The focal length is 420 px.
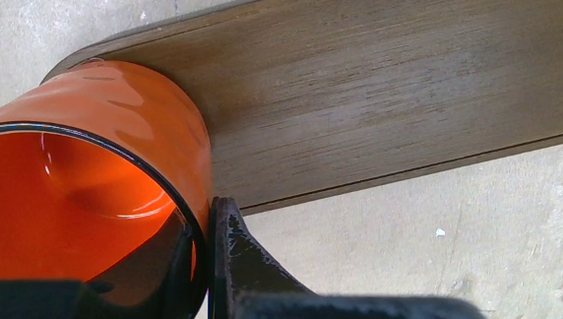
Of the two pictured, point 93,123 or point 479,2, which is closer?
point 93,123

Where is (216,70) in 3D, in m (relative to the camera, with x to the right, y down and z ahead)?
(-0.029, -0.039, 0.184)

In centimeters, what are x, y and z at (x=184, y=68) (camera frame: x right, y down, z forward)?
(-4.3, -4.0, 18.2)

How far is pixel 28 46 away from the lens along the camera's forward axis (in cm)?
19.4

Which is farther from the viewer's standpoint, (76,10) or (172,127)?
(76,10)

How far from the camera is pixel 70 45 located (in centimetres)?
19.7

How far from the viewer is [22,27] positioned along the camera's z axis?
190mm

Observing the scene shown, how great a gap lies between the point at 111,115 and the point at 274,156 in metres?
0.101

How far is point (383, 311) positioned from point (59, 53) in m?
0.212

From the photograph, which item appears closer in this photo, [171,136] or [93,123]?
[93,123]

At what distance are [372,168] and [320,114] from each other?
4.0cm

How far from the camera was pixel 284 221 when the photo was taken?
25.4cm

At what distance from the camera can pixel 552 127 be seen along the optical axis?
0.703 feet

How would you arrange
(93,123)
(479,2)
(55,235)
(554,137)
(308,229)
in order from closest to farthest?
(93,123)
(55,235)
(479,2)
(554,137)
(308,229)

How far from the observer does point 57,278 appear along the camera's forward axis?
15.2cm

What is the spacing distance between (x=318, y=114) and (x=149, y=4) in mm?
96

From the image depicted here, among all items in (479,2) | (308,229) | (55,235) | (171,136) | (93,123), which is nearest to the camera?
(93,123)

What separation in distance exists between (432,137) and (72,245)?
170 millimetres

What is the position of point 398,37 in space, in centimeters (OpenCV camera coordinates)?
(5.0, -5.3, 18.7)

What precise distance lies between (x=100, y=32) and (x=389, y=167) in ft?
0.514

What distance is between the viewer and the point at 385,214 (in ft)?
0.849

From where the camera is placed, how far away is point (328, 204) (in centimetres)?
25.2

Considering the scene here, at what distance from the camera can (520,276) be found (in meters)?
0.290
